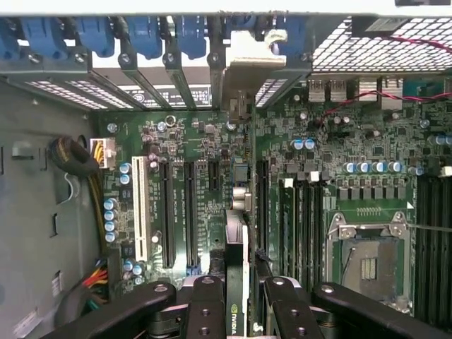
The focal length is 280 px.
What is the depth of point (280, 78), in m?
0.142
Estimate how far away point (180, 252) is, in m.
0.241
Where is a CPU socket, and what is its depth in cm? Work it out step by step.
Location: (367, 261)
Opposite edges: (326, 260), (409, 260)
Size in pixels = 409 − 326 = 83 px
Real size ≈ 7.8 cm
Depth = focal length × real size ÷ size in pixels = 280 × 7.8 ÷ 83 = 26.3 cm
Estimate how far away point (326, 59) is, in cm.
17.4
